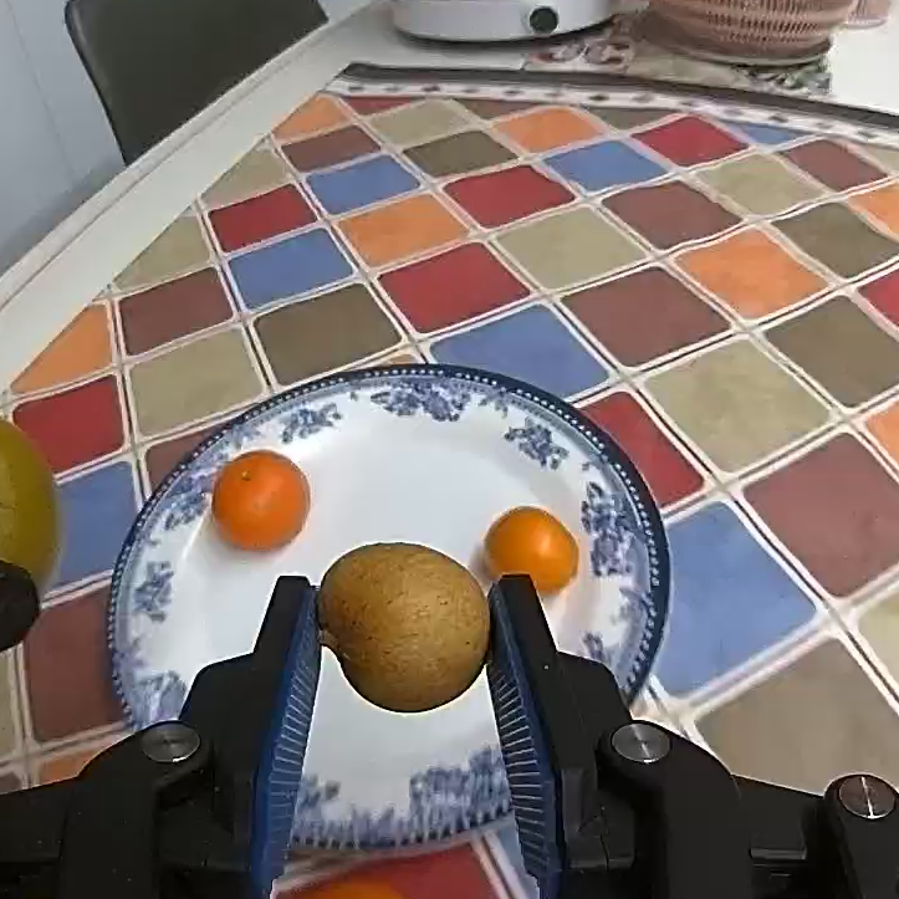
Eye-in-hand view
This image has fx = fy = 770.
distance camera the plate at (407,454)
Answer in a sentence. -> The camera is 13.1 inches from the plate at (407,454).
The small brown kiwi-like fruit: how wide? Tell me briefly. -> Roughly 1.0 inches.
